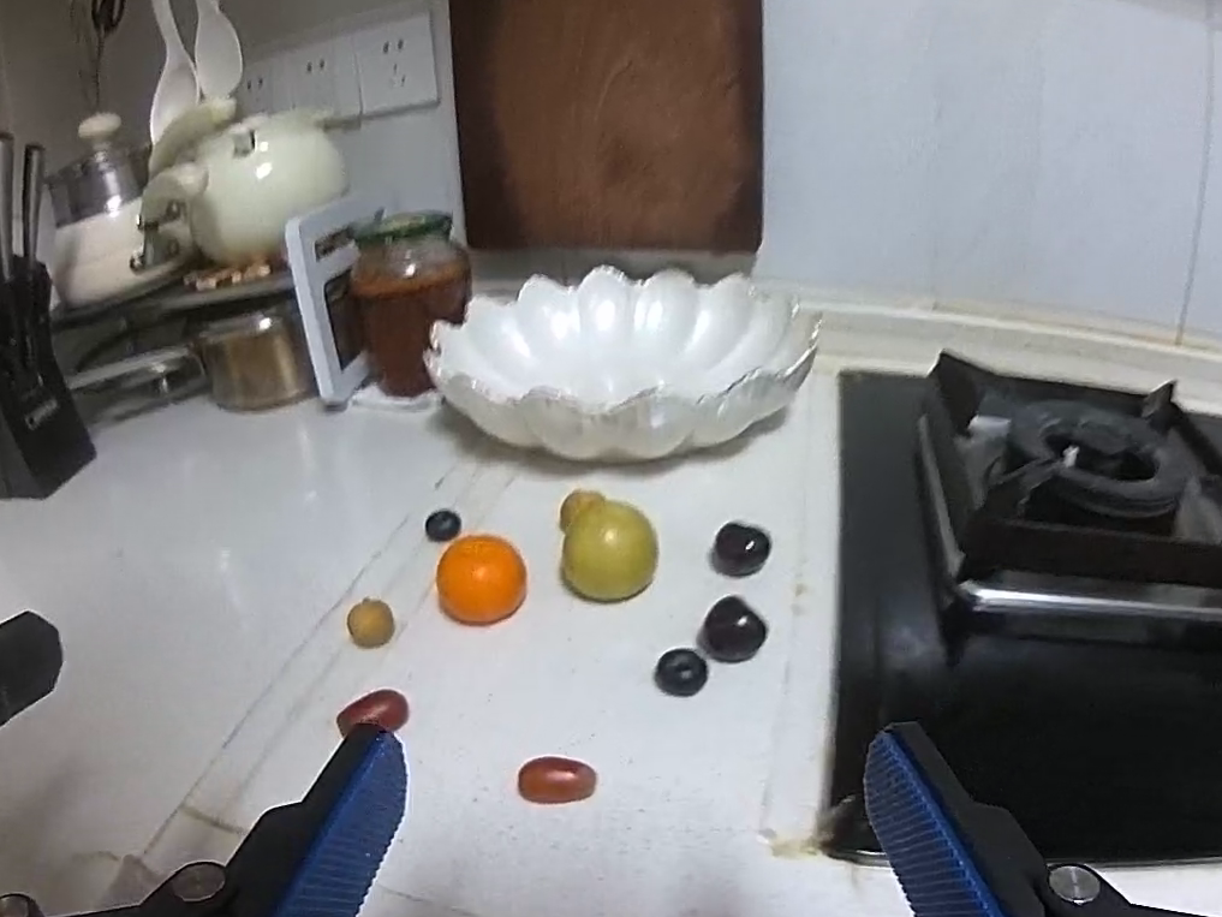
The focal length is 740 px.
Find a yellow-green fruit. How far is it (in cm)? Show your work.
Pixel: (608, 559)
Opposite edges: (604, 601), (615, 502)
Size in pixels = √((615 - 604)² + (601 - 502)²) = 100 px
True size ≈ 4.8 cm
Depth = focal length · true size / size in pixels = 740 · 4.8 / 100 = 35.5 cm
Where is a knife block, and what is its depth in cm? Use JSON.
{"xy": [13, 429], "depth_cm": 47.5}
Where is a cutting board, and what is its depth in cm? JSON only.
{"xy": [608, 71], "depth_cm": 52.7}
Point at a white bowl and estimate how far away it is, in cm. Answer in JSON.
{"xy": [608, 363], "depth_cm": 61.2}
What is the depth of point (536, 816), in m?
0.265
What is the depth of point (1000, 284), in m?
0.572
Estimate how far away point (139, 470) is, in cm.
54.0
